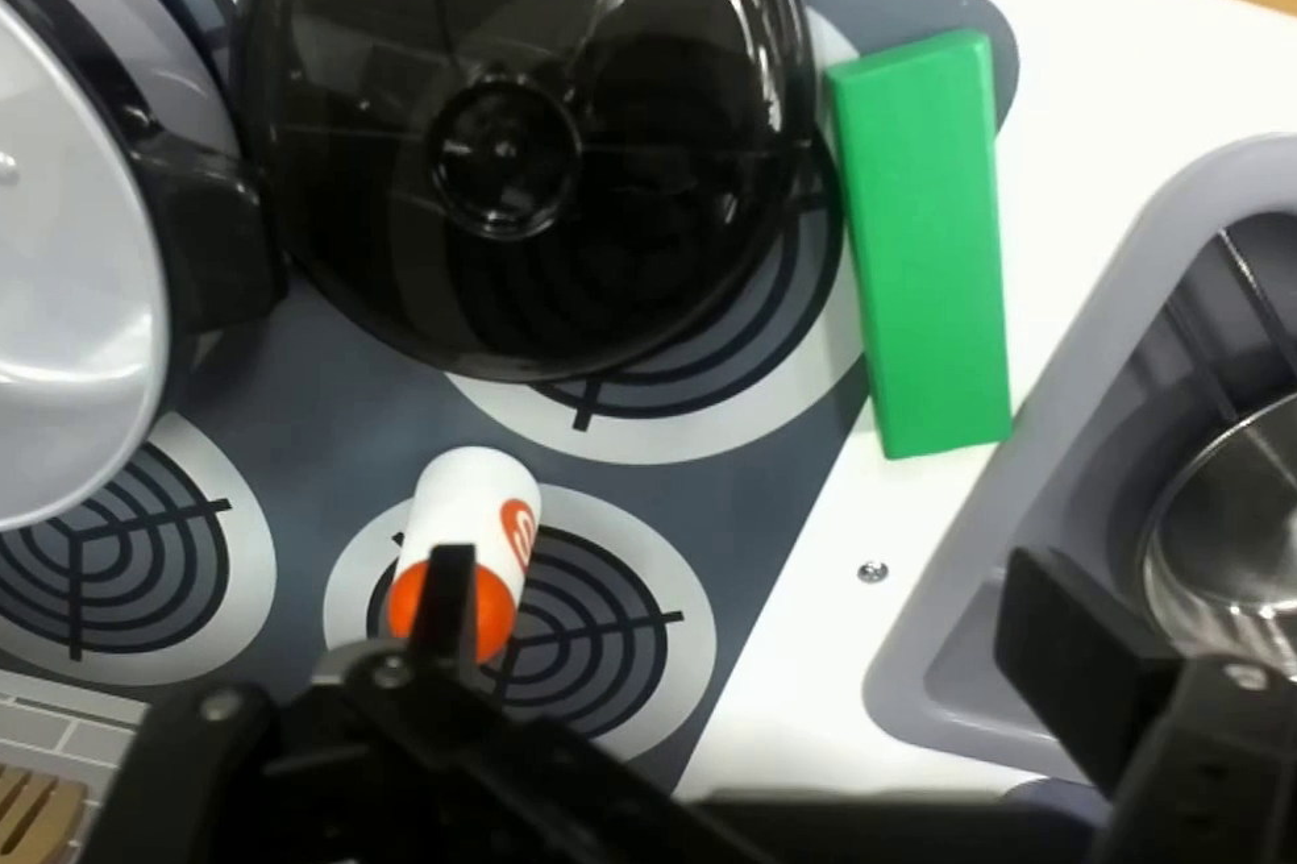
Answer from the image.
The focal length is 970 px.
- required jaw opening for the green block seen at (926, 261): 3.0 centimetres.
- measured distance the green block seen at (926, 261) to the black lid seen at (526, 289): 8.7 centimetres.
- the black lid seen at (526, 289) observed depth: 22.0 centimetres.
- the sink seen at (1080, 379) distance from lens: 23.1 centimetres.
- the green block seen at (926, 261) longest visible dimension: 9.1 centimetres.
